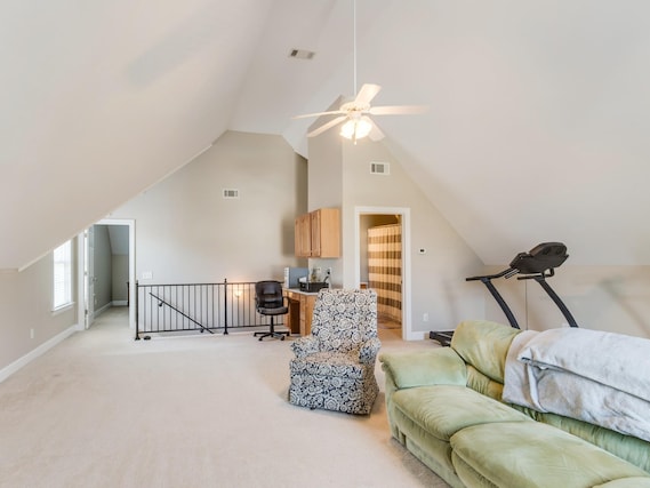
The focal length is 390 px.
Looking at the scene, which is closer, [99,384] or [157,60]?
[157,60]

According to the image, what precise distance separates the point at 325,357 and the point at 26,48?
3026 millimetres

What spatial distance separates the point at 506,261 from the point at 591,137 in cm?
290

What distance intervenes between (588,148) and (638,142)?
1.29 feet

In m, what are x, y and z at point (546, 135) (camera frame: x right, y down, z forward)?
(2.22, -1.09, 3.95)

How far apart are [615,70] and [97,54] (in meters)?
3.72

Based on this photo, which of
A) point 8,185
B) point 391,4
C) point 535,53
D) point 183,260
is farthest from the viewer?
point 183,260

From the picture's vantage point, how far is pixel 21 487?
2.21 metres

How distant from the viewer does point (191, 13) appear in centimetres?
281

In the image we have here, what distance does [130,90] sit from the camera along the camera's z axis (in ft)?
9.93

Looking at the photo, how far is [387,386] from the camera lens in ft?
9.63

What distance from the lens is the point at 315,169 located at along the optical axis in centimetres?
729

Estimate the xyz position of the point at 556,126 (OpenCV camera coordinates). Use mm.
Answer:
(2228, -1132, 3804)

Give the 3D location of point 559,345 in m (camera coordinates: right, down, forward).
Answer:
(1.38, 0.60, 2.33)

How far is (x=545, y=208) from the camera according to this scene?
4736 millimetres

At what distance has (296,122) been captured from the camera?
7.60 m

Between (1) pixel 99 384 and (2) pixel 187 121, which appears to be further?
(2) pixel 187 121

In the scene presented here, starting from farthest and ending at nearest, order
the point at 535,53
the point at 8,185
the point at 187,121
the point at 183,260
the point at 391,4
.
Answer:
the point at 183,260, the point at 187,121, the point at 391,4, the point at 535,53, the point at 8,185

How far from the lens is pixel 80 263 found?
7157mm

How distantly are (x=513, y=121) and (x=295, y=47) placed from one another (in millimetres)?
2737

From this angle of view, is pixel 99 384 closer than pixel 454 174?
Yes

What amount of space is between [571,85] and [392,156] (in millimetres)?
3104

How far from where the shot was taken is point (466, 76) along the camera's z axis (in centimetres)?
411
